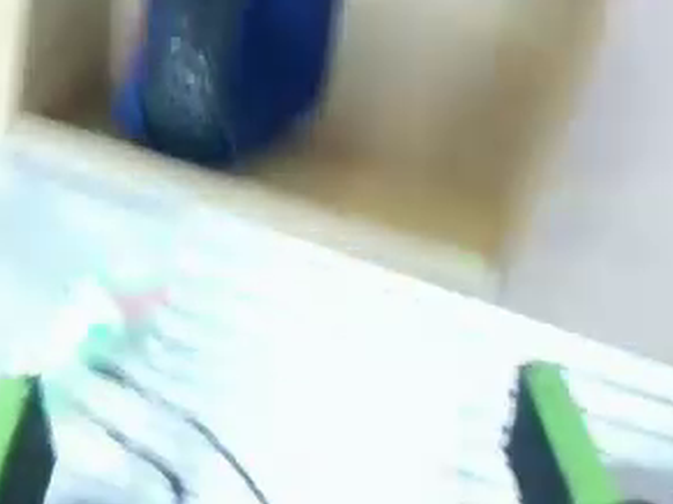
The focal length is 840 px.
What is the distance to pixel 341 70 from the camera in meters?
0.344

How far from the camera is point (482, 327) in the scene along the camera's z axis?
1.851 feet

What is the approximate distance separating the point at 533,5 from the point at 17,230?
0.372 meters

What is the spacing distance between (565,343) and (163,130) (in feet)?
1.219

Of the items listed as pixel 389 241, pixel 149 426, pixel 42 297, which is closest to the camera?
pixel 389 241

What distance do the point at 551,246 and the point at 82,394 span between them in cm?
35.7

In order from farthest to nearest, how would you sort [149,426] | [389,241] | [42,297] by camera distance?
[149,426]
[42,297]
[389,241]

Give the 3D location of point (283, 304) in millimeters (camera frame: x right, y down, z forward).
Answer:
(-36, 36, 577)

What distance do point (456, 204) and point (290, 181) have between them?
7.4 centimetres

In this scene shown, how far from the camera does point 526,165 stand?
0.301 m

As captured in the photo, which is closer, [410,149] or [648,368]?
[410,149]

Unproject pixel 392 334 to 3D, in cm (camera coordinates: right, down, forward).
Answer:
(3.9, 5.7, 57.6)

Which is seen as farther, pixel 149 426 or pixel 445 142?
pixel 149 426

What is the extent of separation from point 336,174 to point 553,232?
105 mm

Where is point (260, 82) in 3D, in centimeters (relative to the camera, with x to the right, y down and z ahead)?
(-2.6, -6.0, 28.7)

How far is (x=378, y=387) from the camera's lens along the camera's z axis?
1.967 feet

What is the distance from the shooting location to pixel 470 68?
0.336m

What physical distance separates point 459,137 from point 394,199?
0.047 metres

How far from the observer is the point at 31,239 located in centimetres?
53.5

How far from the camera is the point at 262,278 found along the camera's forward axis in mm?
568

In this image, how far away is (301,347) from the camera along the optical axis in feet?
1.942

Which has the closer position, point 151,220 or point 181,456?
point 151,220

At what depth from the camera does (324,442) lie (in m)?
0.629
